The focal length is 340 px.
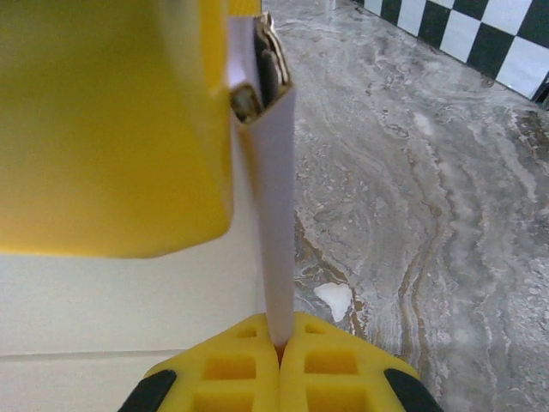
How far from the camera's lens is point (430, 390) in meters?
0.144

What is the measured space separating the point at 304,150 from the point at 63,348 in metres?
0.195

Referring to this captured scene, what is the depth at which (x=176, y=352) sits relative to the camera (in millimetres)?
158

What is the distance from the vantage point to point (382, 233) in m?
0.203

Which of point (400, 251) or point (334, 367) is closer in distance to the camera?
point (334, 367)

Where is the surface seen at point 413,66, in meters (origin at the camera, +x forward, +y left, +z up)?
(0.346, -0.143, 0.146)

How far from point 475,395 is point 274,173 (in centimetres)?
14.9

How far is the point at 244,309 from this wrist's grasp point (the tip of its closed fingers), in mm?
81

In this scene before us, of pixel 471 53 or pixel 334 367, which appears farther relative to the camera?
pixel 471 53

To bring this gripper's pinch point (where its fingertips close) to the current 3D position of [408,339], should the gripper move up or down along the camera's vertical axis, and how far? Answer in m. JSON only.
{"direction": "down", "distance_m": 0.028}

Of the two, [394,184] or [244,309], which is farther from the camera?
[394,184]

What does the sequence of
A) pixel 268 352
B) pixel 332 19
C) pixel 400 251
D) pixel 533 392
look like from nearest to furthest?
pixel 268 352
pixel 533 392
pixel 400 251
pixel 332 19

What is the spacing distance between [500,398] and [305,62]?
334 millimetres

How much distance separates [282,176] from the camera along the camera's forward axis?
5.5 cm

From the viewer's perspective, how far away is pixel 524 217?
0.205 m

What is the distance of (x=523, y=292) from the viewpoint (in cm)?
17.2

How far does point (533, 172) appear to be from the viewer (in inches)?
9.11

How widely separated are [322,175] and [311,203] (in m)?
0.029

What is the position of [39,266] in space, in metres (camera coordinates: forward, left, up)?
(0.180, 0.129, -0.033)

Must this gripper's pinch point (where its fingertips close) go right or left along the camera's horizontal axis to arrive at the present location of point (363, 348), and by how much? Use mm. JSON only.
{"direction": "right", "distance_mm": 18}

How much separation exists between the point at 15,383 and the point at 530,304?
0.819 ft

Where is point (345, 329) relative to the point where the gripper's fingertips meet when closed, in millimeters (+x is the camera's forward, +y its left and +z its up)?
(71, -33, -25)

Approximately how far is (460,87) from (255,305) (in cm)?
28.4

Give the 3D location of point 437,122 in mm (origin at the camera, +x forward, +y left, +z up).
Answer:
(278, -135, 70)

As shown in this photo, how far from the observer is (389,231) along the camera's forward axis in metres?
0.203

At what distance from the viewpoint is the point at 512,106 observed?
289mm

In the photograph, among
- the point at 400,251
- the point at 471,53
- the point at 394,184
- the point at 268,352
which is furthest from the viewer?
the point at 471,53
